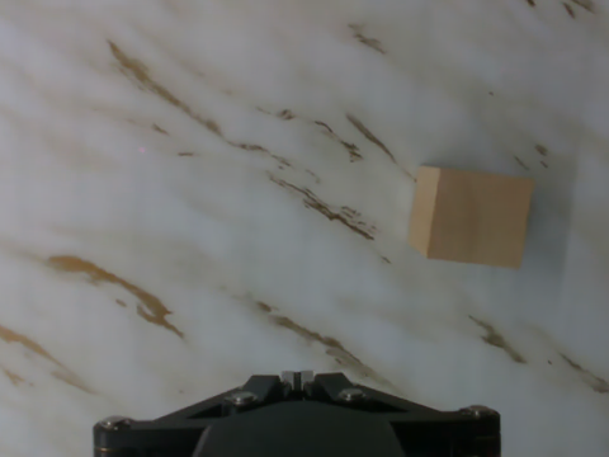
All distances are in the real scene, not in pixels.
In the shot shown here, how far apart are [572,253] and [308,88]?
22.9 cm

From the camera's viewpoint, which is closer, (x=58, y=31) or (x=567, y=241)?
(x=58, y=31)

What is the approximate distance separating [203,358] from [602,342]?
300 millimetres

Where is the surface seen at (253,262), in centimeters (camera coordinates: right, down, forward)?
(-3.8, 2.5, 42.0)

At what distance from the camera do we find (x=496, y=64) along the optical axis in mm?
405

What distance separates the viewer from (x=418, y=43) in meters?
0.403

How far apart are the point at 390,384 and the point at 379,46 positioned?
0.813 ft

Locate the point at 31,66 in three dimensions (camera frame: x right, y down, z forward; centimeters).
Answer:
(-18.9, -11.2, 39.8)

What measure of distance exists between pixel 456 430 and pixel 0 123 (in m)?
0.390

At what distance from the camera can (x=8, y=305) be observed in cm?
42.1

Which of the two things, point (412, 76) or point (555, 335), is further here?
point (555, 335)

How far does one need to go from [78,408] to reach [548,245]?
1.213 ft

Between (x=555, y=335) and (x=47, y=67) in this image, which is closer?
(x=47, y=67)

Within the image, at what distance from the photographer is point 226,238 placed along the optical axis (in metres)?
0.417

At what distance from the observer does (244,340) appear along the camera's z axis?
428mm

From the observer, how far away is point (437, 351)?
1.417ft

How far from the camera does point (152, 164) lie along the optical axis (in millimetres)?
409

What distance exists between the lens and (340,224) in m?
0.418

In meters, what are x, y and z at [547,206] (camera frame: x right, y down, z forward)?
(0.178, -0.016, 0.419)

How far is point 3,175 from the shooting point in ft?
1.338

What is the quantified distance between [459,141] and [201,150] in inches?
7.32
